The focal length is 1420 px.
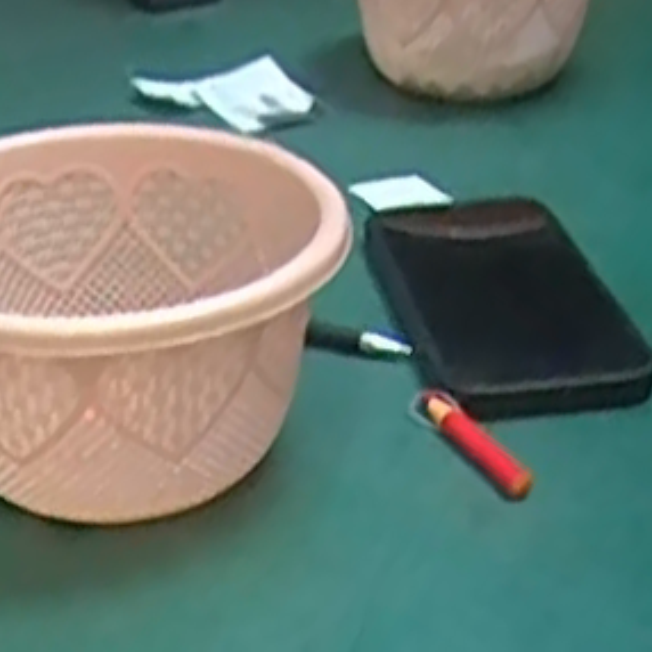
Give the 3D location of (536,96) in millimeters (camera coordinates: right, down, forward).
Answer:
(109, -118, 748)

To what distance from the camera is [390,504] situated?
449 millimetres

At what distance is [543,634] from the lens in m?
0.40

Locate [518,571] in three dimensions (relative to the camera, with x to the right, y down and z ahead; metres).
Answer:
(0.058, 0.073, 0.422)

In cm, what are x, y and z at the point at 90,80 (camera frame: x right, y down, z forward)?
(-12.5, -12.9, 76.5)

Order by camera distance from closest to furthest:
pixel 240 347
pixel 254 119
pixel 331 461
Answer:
pixel 240 347
pixel 331 461
pixel 254 119

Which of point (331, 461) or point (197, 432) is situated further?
point (331, 461)

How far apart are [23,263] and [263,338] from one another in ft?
0.41

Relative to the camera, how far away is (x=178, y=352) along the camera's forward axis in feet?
1.28

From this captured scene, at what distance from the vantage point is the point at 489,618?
403mm

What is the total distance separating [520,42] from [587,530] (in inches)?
13.54

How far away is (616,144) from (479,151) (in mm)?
99

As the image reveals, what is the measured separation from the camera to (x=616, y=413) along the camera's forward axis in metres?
0.50

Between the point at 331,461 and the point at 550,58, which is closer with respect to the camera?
the point at 331,461

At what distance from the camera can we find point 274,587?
0.41 m

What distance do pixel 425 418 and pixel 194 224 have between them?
0.342 ft

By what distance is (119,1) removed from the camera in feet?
2.81

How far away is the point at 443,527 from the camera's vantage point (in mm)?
440

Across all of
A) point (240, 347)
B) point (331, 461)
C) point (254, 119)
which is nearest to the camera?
point (240, 347)

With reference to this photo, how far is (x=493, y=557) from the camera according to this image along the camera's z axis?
42.7cm

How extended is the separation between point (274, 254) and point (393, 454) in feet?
0.26

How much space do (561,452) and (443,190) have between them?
0.20 m
